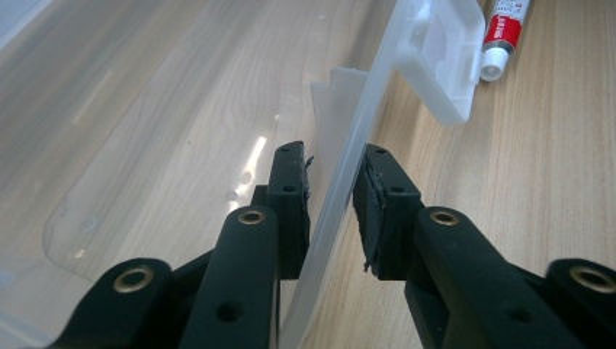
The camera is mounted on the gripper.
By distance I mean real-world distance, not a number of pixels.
Prompt: how far pixel (x=243, y=76) from pixel (x=337, y=256)
Reply in plain English.
Response: In the real scene, pixel (x=243, y=76) and pixel (x=337, y=256) are separated by 14.5 cm, point to point.

Prompt: how far pixel (x=41, y=83) from pixel (x=25, y=249)
Reply in plain English.
Response: In the real scene, pixel (x=41, y=83) and pixel (x=25, y=249) are separated by 13.6 cm, point to point.

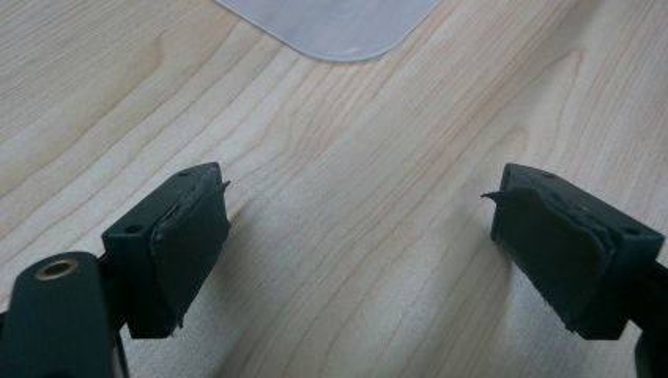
Prompt: how far pixel (x=415, y=167) from pixel (x=290, y=76)
Reply in plain English.
Response: In the real scene, pixel (x=415, y=167) and pixel (x=290, y=76) are separated by 5.7 cm, point to point.

Prompt: how far pixel (x=350, y=189) from pixel (x=308, y=137)
Reply in plain English.
Response: In the real scene, pixel (x=350, y=189) and pixel (x=308, y=137) are separated by 2.3 cm, point to point.

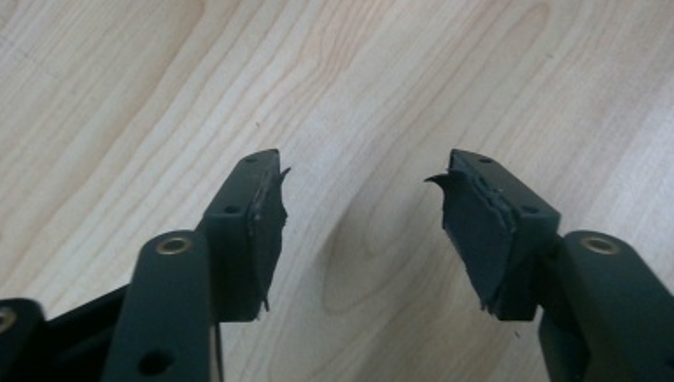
Prompt: how far pixel (x=242, y=305) from pixel (x=69, y=62)
Reply in plain English.
Response: In the real scene, pixel (x=242, y=305) and pixel (x=69, y=62) are separated by 16.0 cm, point to point.

Prompt: how far pixel (x=624, y=2) from pixel (x=226, y=314)
Reply in plain English.
Response: In the real scene, pixel (x=624, y=2) and pixel (x=226, y=314) are separated by 15.4 cm, point to point.

